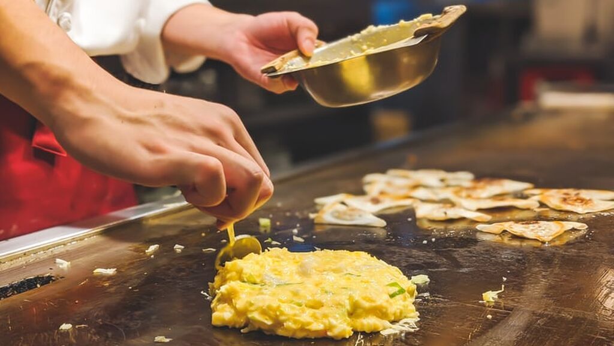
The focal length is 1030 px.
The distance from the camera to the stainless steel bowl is 814 mm.
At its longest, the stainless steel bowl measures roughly 165 mm.
